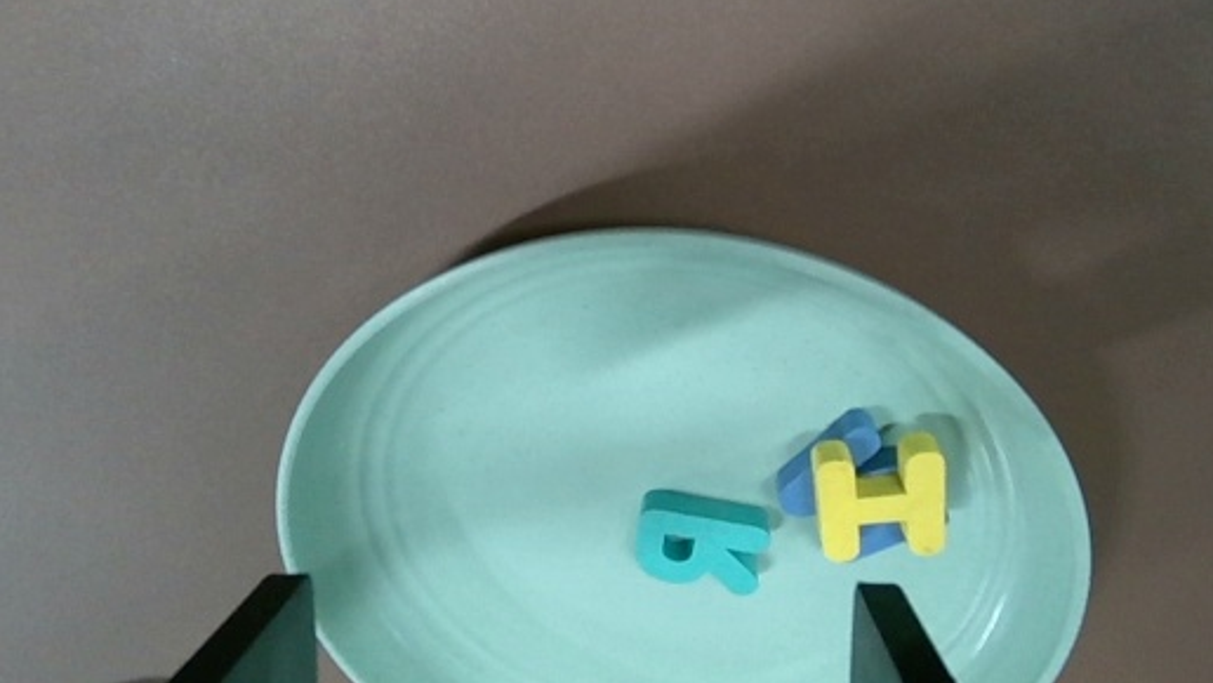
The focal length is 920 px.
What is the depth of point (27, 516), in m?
0.283
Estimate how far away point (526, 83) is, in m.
0.197
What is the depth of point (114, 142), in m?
0.216
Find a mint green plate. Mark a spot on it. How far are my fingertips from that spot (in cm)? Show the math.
Where the fingertips would meet: at (586, 628), depth ≈ 16.4 cm
Mint green plate: at (476, 448), depth ≈ 24.2 cm
Forward = object depth - fingertip depth = 24.2 - 16.4 = 7.8 cm
Right of the fingertips ≈ -3.4 cm
Down from the fingertips ≈ -1.8 cm
Total distance = √(forward² + right² + down²) = √(7.8² + (-3.4)² + (-1.8)²) = 8.7 cm
